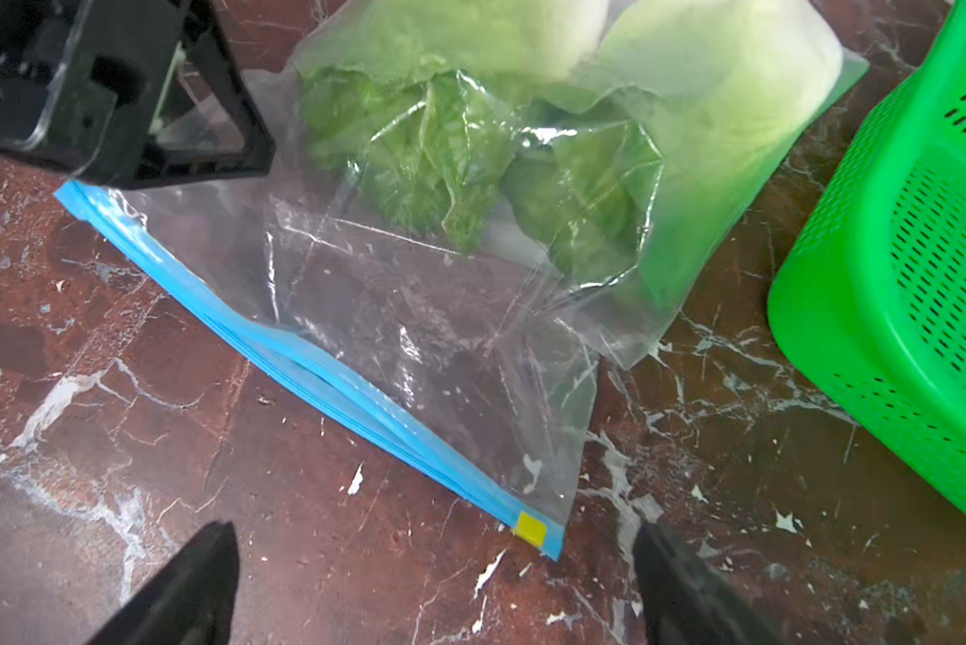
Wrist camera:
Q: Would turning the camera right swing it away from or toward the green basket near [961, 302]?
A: Toward
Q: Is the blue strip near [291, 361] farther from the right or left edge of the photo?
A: Right
